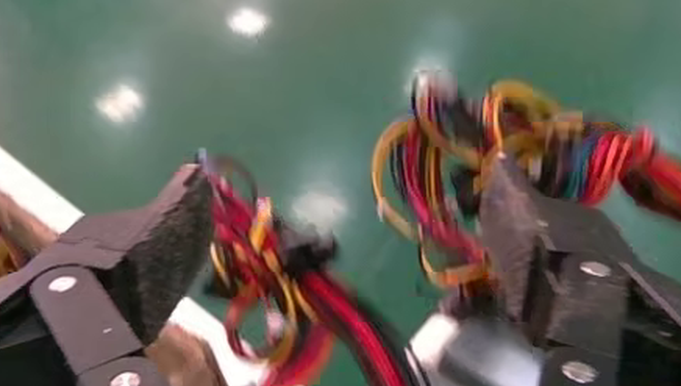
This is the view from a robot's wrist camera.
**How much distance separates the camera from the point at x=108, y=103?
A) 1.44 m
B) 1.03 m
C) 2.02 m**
C) 2.02 m

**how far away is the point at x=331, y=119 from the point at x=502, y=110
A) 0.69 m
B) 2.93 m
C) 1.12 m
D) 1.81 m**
D) 1.81 m

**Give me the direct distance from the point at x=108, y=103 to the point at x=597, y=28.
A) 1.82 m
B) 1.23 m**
A) 1.82 m

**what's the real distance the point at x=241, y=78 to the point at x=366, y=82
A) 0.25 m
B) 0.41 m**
B) 0.41 m

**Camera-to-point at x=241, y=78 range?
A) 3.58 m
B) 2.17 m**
B) 2.17 m

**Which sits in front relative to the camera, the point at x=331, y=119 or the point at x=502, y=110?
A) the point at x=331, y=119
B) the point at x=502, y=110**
B) the point at x=502, y=110

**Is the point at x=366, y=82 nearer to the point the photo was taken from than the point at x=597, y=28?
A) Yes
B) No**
A) Yes

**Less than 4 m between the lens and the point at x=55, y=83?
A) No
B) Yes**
B) Yes

